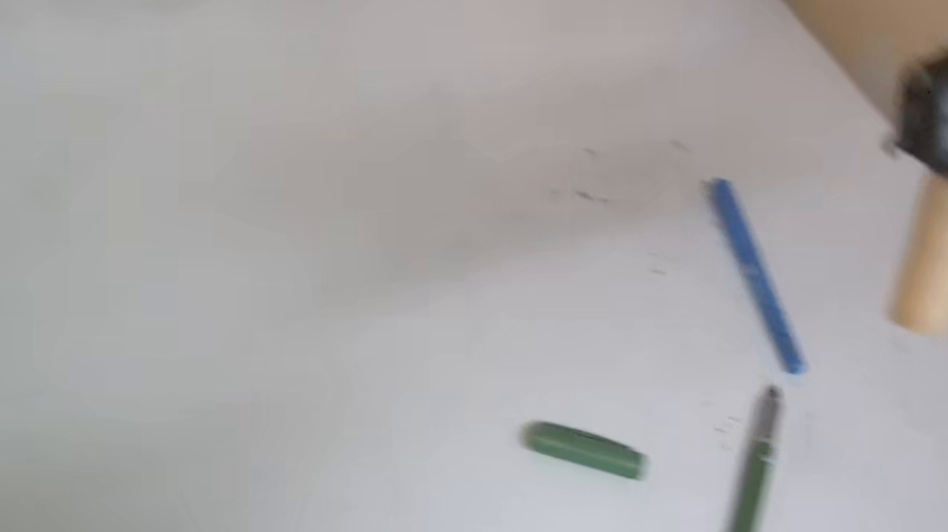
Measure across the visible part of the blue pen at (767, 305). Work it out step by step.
Real span ≈ 13.8 cm
Edge pixels: (716, 179), (795, 373)
Span in the image = √((795 - 716)² + (373 - 179)²) = 209 px
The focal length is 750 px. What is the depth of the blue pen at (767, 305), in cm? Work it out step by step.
Distance from the camera = focal length · real span / span in the image = 750 · 13.8 / 209 = 49.5 cm
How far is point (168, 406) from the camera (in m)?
0.320
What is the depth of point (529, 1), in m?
0.550
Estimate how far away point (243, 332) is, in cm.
34.9
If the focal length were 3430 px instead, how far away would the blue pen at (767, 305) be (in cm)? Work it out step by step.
Distance from the camera = focal length · real span / span in the image = 3430 · 13.8 / 209 = 226.5 cm
